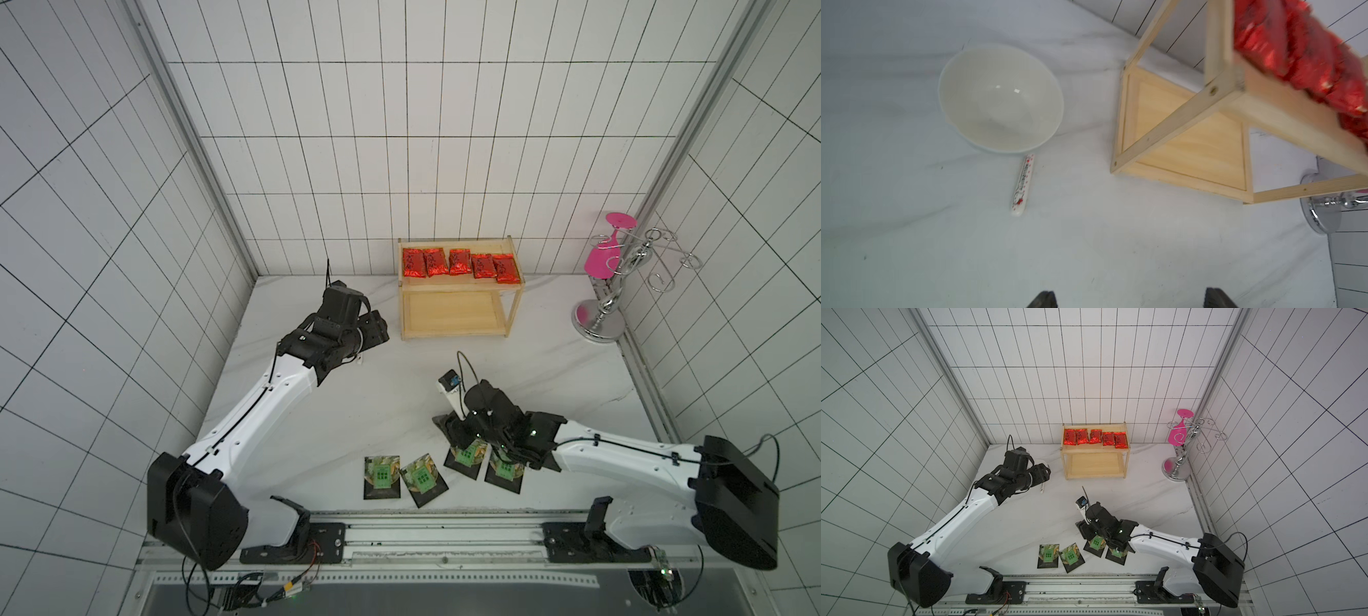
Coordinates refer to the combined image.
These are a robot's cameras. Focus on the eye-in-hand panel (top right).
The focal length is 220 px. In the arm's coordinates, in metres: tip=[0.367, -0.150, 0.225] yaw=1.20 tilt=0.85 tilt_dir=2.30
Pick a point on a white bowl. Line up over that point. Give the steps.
White bowl: pixel (999, 98)
Spot straight below the gripper: (1046, 258)
Offset right in the image ≈ -0.075 m
Offset up in the image ≈ 0.184 m
Image right, in the arm's axes = (cos(yaw), sin(yaw)) = (cos(1.20), sin(1.20)) = (0.362, 0.932)
Image up, in the arm's axes = (-sin(yaw), cos(yaw)) = (-0.932, 0.362)
Move = offset right × image right + offset up × image up = -0.075 × (0.362, 0.932) + 0.184 × (-0.932, 0.362) = (-0.199, -0.003) m
Target = tip + move = (0.367, -0.150) + (-0.199, -0.003) = (0.168, -0.153) m
Distance to move = √((-0.199)² + (-0.003)²) = 0.199 m
Already lined up (within 0.02 m)? 0.199 ≥ 0.02, so no
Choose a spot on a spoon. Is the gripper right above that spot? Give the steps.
Spoon: pixel (1023, 185)
Spot straight below the gripper: (1046, 258)
Offset right in the image ≈ -0.036 m
Offset up in the image ≈ 0.082 m
Image right, in the arm's axes = (cos(yaw), sin(yaw)) = (cos(1.20), sin(1.20)) = (0.362, 0.932)
Image up, in the arm's axes = (-sin(yaw), cos(yaw)) = (-0.932, 0.362)
Move = offset right × image right + offset up × image up = -0.036 × (0.362, 0.932) + 0.082 × (-0.932, 0.362) = (-0.089, -0.004) m
Target = tip + move = (0.367, -0.150) + (-0.089, -0.004) = (0.278, -0.154) m
Distance to move = √((-0.089)² + (-0.004)²) = 0.089 m
Lined up (within 0.02 m)? 0.089 ≥ 0.02, so no
